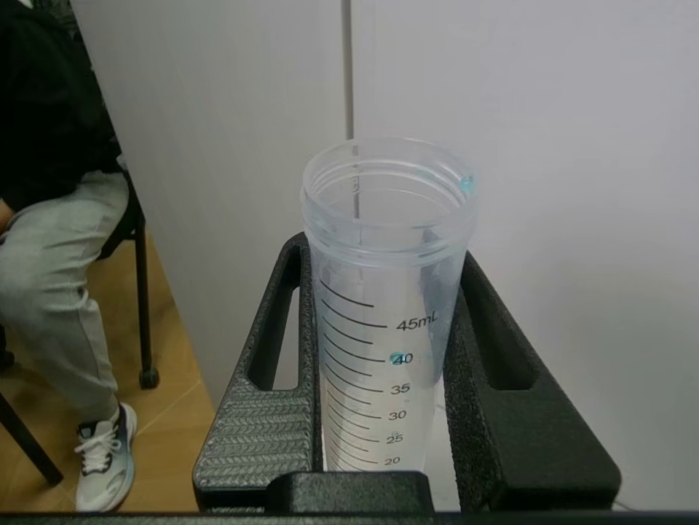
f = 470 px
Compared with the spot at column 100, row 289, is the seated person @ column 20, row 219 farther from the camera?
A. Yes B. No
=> B
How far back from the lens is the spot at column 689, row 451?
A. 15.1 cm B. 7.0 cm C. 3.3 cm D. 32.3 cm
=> D
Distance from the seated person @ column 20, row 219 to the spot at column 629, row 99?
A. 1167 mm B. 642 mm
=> A
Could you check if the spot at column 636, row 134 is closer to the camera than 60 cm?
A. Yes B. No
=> A
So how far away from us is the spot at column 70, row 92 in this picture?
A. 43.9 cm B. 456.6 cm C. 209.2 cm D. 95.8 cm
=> D
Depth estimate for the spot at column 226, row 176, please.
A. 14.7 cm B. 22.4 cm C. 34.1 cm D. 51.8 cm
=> D
